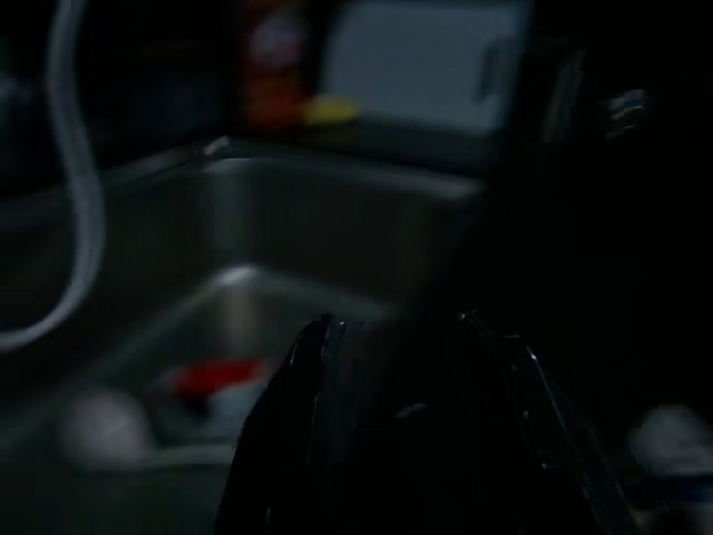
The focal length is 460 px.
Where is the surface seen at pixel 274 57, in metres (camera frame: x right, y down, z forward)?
(-0.110, -0.286, 0.615)

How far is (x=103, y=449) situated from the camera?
15.76 inches

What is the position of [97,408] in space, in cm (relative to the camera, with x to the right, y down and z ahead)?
(-23.9, 13.2, 41.9)

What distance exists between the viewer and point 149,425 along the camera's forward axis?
0.442 meters

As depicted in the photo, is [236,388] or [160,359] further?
[160,359]

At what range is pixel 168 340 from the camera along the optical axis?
543 millimetres

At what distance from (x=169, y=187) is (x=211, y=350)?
20.4 cm

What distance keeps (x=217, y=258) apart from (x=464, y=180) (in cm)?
34.4

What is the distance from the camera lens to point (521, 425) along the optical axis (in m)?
0.070

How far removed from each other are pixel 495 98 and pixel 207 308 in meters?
0.534

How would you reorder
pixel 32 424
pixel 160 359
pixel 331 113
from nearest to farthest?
pixel 32 424, pixel 160 359, pixel 331 113

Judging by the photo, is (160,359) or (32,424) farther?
(160,359)

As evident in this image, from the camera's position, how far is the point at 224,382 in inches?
17.20

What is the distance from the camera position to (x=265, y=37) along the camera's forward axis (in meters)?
0.599

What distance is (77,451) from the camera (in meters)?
0.411

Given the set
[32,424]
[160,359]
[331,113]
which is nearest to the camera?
[32,424]

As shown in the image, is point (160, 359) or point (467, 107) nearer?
point (160, 359)

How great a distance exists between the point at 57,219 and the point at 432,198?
0.390m

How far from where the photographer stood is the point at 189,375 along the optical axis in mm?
449

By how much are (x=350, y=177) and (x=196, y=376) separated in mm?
295

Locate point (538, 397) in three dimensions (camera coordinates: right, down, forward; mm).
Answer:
(30, 21, 72)

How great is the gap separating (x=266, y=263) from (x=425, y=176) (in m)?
0.255

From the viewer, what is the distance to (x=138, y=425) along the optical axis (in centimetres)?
43.6
